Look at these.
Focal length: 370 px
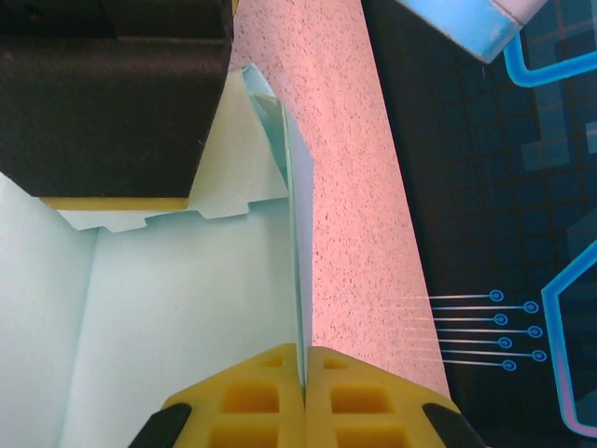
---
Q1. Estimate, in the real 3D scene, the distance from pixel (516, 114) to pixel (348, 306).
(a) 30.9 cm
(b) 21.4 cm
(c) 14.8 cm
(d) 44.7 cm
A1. a

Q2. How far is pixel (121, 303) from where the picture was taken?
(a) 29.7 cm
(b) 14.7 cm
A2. b

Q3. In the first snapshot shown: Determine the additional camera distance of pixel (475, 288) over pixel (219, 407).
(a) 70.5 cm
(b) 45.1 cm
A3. b

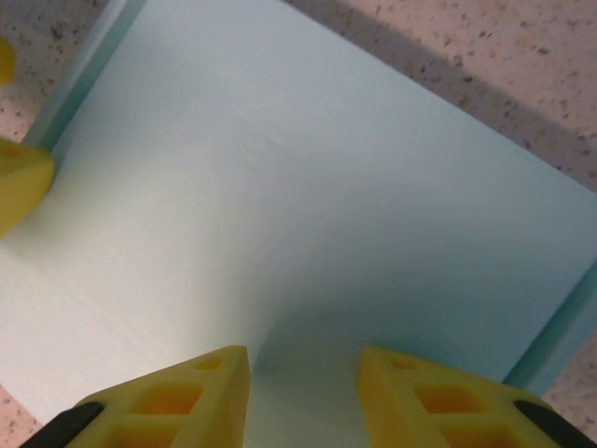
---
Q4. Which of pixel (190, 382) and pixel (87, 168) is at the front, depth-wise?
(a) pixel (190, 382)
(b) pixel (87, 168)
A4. a

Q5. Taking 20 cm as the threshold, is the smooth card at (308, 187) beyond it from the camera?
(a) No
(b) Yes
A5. a

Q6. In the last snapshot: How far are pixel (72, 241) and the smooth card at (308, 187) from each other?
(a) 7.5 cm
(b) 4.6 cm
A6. a

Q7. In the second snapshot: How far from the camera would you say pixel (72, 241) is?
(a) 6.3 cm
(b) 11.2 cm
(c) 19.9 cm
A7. b

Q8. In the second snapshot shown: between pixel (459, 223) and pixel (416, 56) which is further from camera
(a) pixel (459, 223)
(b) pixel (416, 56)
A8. b

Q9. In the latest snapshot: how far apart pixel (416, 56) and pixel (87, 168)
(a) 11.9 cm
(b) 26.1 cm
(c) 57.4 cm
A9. a

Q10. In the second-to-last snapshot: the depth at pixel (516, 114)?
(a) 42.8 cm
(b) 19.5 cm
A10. a

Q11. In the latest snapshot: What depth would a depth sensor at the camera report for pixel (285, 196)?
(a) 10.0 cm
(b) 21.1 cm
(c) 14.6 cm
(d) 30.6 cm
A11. a

